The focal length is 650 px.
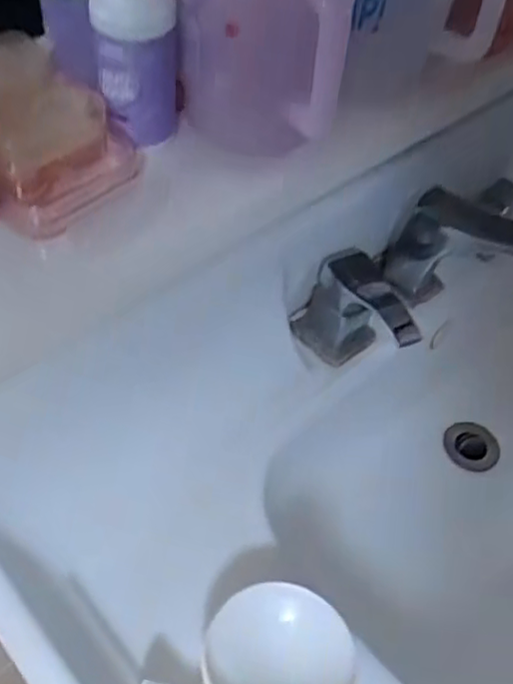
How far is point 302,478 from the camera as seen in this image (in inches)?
26.55

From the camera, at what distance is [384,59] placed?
0.38m

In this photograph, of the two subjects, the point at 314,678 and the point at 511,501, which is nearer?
the point at 314,678

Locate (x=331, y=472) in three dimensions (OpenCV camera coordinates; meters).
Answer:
(0.081, 0.142, 0.692)

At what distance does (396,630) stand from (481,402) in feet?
0.88

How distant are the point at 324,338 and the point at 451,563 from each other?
287 mm

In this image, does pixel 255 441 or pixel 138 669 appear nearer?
pixel 138 669

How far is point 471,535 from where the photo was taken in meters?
0.70

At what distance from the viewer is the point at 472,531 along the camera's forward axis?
0.71 m

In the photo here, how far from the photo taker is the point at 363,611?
2.016 ft

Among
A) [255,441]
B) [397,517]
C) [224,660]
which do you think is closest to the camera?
[224,660]

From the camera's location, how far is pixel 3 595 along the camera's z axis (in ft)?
1.32

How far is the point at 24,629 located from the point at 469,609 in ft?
1.50

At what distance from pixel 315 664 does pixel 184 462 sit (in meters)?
0.23

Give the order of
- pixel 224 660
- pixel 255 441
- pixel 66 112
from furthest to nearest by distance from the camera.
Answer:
pixel 255 441 > pixel 224 660 > pixel 66 112

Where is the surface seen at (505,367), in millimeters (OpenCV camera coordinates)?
(268, 32, 728)

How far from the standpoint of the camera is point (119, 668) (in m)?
0.41

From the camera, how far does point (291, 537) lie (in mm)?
648

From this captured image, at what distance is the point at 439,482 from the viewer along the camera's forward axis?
2.362 feet

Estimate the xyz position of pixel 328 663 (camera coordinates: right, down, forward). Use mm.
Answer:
(48, 211, 405)

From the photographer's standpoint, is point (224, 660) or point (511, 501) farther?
point (511, 501)

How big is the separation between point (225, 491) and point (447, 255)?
0.32m

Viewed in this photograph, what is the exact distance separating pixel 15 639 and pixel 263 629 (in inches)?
6.53
